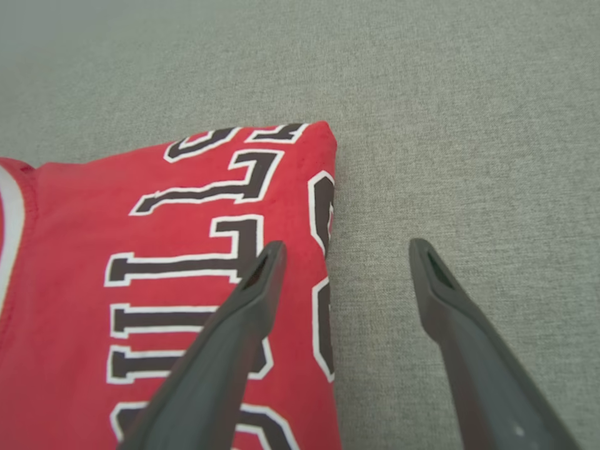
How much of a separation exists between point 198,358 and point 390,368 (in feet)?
0.300

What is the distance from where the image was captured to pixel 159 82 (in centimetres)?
24.8

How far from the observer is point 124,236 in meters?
0.133

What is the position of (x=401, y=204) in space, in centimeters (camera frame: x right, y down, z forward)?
(5.1, -1.0, 15.0)

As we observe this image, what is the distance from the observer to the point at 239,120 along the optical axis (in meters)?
0.204

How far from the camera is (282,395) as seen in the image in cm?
10.3

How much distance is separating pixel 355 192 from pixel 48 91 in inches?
12.27

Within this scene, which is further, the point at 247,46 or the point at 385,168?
the point at 247,46

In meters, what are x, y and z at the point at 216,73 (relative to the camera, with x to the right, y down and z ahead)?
(-0.061, -0.112, 0.233)

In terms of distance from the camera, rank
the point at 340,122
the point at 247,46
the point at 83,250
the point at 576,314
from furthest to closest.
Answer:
the point at 247,46 > the point at 340,122 > the point at 83,250 > the point at 576,314

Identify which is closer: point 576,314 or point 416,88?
point 576,314

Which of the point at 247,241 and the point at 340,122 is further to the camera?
the point at 340,122

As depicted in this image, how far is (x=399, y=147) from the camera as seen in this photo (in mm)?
163

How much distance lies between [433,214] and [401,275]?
0.035 m

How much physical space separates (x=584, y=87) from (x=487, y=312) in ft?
0.454

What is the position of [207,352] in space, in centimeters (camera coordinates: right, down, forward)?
(-1.9, 2.7, 6.7)

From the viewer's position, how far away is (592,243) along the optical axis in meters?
0.119

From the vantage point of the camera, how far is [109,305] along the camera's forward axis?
12.2 centimetres

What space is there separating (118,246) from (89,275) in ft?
0.052

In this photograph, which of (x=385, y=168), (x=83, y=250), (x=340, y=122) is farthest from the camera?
(x=340, y=122)

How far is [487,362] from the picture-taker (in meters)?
0.060

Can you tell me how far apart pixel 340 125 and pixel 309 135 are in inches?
1.77

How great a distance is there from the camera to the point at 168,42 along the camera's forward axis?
276 millimetres
